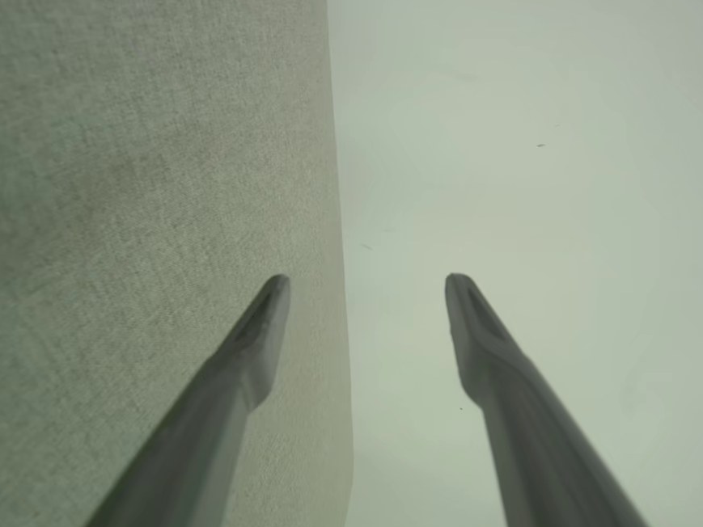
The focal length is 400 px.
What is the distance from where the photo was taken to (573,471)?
54 mm

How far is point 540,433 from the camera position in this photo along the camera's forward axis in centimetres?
6.1

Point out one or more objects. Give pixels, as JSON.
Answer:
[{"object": "pale wall", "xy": [611, 210]}]

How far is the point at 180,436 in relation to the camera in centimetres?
6.4

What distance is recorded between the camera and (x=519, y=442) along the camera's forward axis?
6.3 cm

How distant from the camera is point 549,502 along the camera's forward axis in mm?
54

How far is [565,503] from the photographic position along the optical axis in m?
0.053
